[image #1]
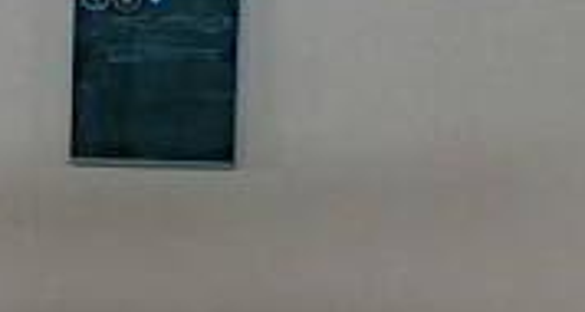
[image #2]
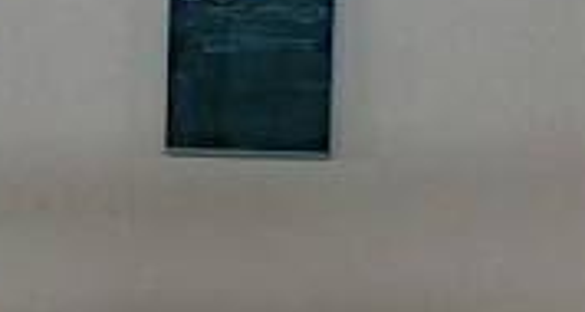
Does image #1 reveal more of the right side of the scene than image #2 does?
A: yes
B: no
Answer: A
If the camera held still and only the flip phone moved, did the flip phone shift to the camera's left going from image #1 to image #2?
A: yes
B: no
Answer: B
